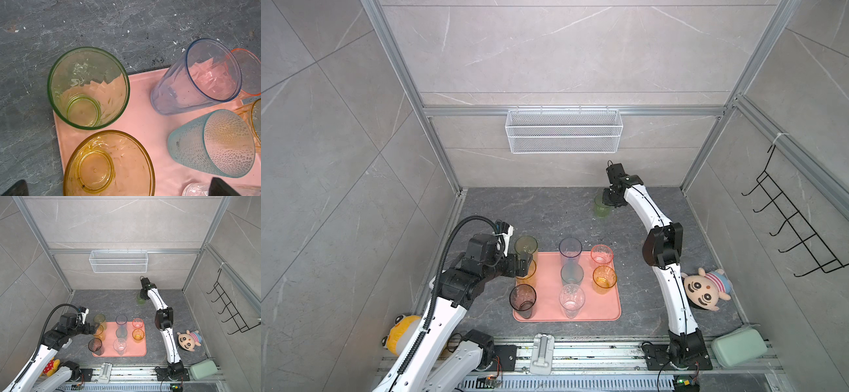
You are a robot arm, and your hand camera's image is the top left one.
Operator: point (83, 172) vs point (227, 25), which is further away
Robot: point (227, 25)
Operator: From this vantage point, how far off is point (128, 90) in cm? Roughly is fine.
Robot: 19
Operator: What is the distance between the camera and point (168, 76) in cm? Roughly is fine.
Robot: 27
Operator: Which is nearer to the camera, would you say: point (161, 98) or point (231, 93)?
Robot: point (231, 93)
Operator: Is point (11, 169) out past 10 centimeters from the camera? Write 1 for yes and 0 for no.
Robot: 1
